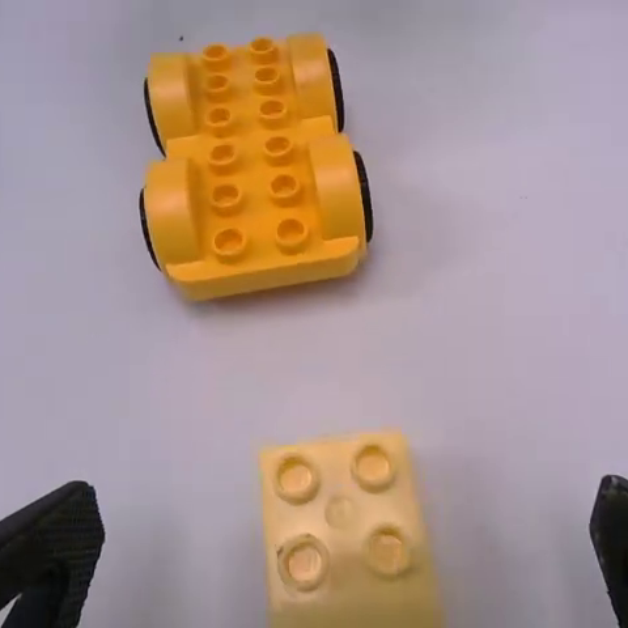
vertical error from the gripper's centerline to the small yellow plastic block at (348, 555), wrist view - Down: 0.4 inches.
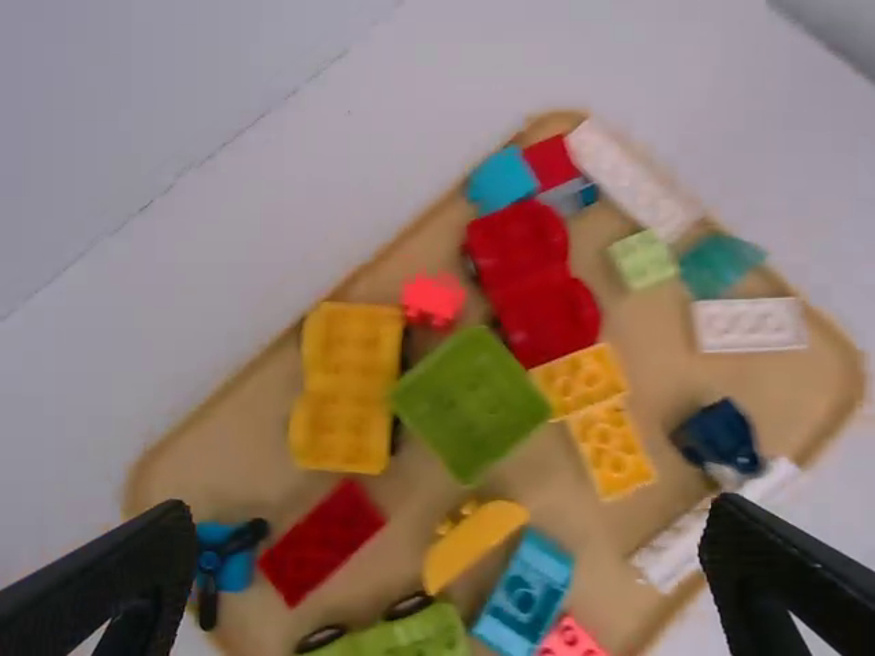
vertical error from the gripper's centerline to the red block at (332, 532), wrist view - Down: 5.9 inches.
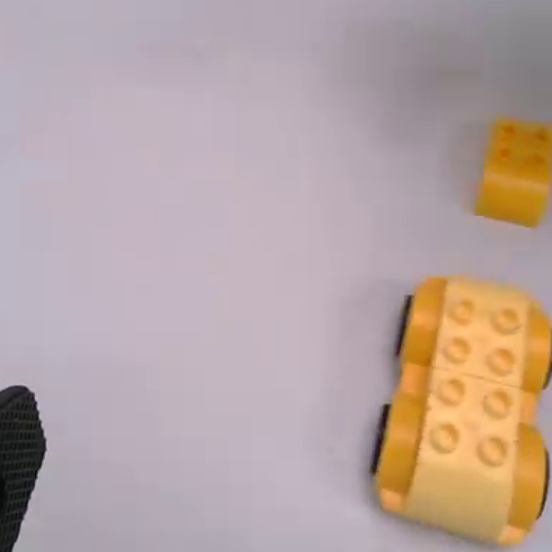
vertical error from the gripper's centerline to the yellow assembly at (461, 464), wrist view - Down: 3.3 inches.
